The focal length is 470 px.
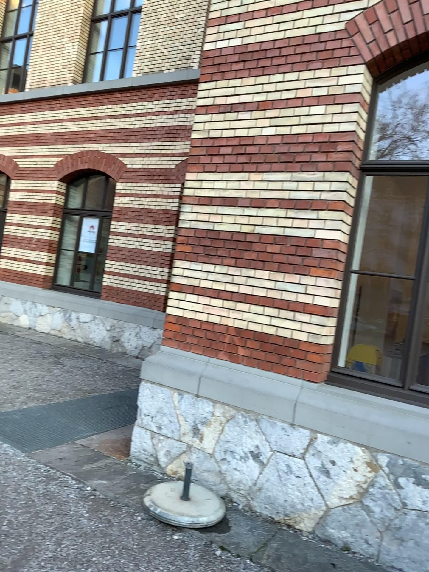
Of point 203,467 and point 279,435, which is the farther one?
point 203,467

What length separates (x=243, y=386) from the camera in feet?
11.9

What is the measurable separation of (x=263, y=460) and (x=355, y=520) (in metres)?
0.72

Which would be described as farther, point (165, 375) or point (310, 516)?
point (165, 375)

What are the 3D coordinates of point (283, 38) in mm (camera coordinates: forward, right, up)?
(3801, 562, 1939)

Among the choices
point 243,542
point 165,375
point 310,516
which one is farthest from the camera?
point 165,375

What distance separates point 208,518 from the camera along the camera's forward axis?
3.15m

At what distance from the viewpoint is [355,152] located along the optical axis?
11.5 feet

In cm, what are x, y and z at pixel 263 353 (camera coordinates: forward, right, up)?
(368, 39, -57)

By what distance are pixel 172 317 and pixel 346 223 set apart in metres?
1.67

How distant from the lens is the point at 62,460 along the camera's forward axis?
3.89 metres

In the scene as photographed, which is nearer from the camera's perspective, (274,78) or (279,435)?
(279,435)

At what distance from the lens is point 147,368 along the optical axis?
13.5 feet

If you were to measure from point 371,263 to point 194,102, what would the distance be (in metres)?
2.11

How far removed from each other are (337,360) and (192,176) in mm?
1984

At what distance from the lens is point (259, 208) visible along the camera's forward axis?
12.4 ft

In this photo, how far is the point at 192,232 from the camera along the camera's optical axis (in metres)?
4.13

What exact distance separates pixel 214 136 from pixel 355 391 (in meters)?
2.37

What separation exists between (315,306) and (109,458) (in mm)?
2154

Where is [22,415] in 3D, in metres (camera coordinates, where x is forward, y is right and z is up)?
(4.77, -1.92, -1.37)

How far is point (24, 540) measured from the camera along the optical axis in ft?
9.03

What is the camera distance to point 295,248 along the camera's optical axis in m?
3.60

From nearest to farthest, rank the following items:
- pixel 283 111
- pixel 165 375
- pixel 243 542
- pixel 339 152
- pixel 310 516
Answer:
pixel 243 542
pixel 310 516
pixel 339 152
pixel 283 111
pixel 165 375
